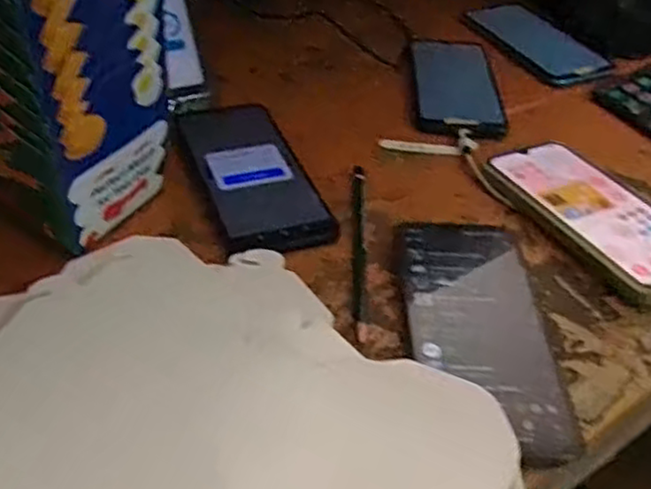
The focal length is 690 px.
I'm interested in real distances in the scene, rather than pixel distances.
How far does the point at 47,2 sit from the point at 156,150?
148 millimetres

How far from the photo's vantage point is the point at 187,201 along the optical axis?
1.552 feet

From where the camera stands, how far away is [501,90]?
0.62m

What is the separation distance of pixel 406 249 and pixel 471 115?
7.36 inches

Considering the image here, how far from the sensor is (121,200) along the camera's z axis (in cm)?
44.1

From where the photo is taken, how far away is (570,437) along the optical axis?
1.137 feet

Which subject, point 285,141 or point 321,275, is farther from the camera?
point 285,141

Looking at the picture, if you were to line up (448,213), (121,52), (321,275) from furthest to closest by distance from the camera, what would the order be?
1. (448,213)
2. (321,275)
3. (121,52)

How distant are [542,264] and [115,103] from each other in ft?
0.93

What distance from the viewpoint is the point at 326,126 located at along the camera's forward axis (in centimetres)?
56.4

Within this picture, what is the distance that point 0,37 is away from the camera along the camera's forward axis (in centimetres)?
32.1

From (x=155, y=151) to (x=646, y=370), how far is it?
325 mm

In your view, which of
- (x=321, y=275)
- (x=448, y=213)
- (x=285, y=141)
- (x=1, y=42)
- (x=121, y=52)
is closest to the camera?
(x=1, y=42)

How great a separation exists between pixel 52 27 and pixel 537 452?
12.29 inches

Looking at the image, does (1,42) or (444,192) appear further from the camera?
(444,192)

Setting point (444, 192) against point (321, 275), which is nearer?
point (321, 275)

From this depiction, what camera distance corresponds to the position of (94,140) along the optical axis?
0.39 meters

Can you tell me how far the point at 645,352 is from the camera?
404mm

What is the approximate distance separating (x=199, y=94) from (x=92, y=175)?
0.616ft

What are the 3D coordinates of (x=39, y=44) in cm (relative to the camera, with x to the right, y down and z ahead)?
(-13.9, -9.7, 32.7)

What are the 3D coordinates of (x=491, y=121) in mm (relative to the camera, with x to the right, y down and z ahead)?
(136, -101, 576)

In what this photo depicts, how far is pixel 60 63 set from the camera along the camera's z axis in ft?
1.11

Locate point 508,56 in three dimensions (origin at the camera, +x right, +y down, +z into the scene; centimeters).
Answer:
(17.6, -18.2, 67.8)
